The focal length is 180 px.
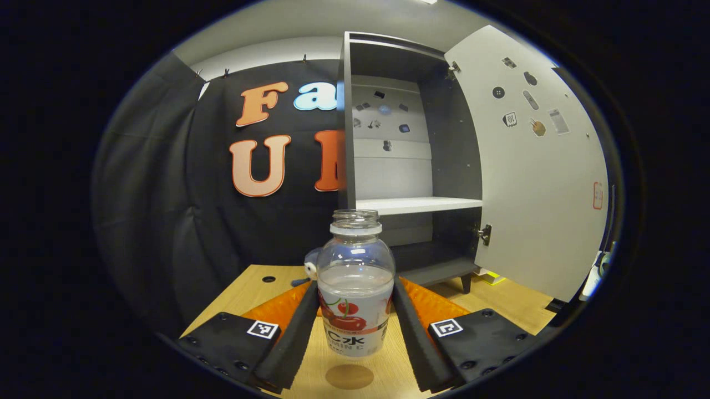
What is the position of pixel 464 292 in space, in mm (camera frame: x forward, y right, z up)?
(408, 350, -324)

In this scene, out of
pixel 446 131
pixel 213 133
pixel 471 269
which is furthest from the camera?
pixel 213 133

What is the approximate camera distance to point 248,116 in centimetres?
71.2

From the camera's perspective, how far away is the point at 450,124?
0.489 m

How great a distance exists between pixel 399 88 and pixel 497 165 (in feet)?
1.954

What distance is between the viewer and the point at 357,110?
0.613m

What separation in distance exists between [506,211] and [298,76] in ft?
3.891

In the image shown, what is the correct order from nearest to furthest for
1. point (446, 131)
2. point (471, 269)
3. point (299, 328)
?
1. point (299, 328)
2. point (471, 269)
3. point (446, 131)

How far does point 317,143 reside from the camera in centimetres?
75.6

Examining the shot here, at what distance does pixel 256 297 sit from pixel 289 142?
2.406 feet

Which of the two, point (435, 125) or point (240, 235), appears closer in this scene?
point (435, 125)

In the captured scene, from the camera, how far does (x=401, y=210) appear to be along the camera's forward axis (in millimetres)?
323

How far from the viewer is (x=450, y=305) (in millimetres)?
83

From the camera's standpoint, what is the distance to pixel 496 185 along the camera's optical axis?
0.324m

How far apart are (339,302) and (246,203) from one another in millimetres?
793

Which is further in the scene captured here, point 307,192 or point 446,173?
point 307,192

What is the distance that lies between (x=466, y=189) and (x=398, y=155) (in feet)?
0.941

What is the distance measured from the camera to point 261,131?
724 millimetres

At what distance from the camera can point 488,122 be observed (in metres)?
0.309

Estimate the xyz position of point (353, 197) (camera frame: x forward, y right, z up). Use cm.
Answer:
(31.4, 0.0, 1.0)

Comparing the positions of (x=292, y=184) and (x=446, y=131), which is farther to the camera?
(x=292, y=184)

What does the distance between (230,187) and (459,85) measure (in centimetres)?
106.0

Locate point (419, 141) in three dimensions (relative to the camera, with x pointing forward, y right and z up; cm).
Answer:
(64.6, 26.6, 27.7)
